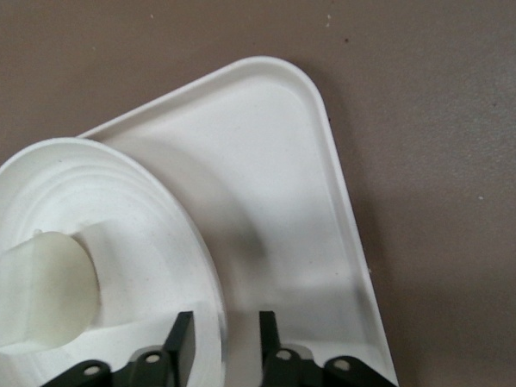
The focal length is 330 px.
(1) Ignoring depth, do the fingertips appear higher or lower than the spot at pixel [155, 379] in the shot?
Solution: Higher.
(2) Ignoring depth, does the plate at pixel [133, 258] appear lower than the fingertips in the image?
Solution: No.
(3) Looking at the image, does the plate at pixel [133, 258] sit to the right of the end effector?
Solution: No.
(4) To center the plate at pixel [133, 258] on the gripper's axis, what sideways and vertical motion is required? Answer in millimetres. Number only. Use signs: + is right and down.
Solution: [-56, -27]
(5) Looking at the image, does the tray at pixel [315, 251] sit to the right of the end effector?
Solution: Yes.
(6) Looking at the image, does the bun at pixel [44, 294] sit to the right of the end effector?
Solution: No.
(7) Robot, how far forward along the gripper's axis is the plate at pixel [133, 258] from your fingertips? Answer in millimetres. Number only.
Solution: 35
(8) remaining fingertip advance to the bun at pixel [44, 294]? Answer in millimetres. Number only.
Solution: 9
